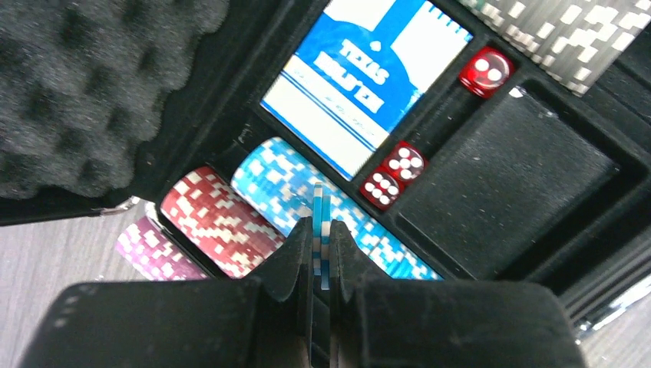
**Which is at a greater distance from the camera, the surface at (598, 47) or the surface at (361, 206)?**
The surface at (361, 206)

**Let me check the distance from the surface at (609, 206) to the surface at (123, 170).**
251 mm

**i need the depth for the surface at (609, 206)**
154 mm

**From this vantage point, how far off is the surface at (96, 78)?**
148 mm

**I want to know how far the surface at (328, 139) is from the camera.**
175 mm

